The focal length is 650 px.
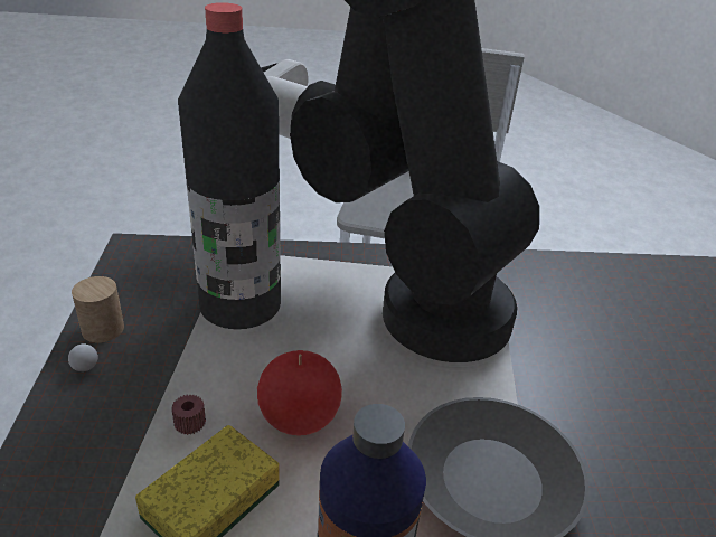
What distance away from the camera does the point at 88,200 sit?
2.65 m

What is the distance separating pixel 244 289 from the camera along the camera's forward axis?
647 millimetres

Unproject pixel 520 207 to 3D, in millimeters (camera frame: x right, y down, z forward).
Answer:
(156, -58, 620)

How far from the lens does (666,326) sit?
2.390ft

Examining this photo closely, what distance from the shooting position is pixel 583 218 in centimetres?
277.8

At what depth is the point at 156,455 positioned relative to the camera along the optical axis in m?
0.54

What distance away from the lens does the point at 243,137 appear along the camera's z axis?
21.78 inches

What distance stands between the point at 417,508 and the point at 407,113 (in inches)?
13.25

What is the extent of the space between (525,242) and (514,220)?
0.130 feet

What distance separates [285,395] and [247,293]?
0.15 m

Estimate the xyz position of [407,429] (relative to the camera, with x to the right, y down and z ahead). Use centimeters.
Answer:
(4.5, 14.5, 58.3)

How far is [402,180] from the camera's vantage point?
1982 mm

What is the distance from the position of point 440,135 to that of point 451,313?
0.606ft

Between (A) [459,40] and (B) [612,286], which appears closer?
(A) [459,40]

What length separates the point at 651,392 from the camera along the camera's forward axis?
2.109ft

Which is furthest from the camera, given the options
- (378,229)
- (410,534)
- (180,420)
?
(378,229)

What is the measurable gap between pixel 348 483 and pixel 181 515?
15.8 centimetres

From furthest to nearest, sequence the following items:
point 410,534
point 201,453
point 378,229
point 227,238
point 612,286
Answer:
point 378,229 → point 612,286 → point 227,238 → point 201,453 → point 410,534

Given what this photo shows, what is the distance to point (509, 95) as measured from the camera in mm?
1854

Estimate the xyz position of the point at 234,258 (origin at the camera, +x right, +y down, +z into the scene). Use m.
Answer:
(-0.119, -0.009, 0.623)

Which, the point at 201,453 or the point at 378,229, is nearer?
the point at 201,453

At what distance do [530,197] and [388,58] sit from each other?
19.3cm
